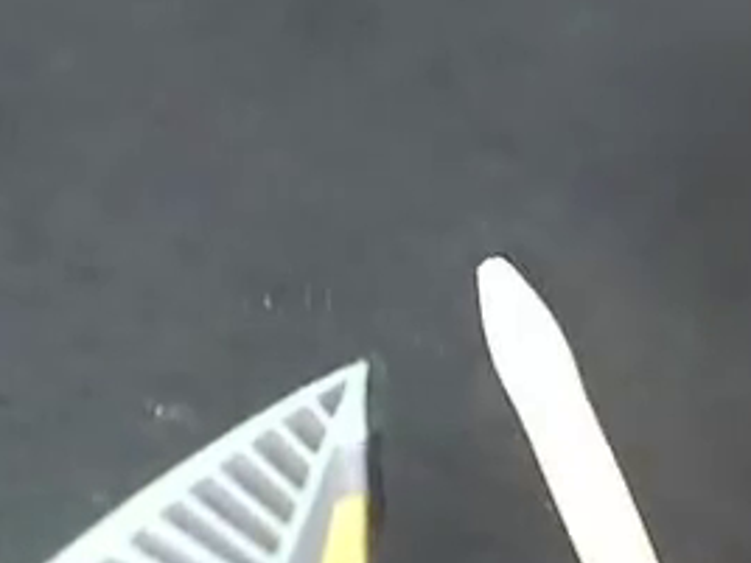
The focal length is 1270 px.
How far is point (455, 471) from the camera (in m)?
0.216
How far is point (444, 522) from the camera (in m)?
0.219
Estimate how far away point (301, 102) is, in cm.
19.4
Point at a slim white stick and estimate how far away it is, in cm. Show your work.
Position in the image: (570, 499)
Opposite edges: (574, 550), (642, 522)
Apparent span = sqrt((642 - 574)^2 + (550 - 522)^2) = 74 px
Physical span: about 1.3 cm
Distance = focal length * physical span / apparent span = 1270 * 1.3 / 74 = 22.3 cm
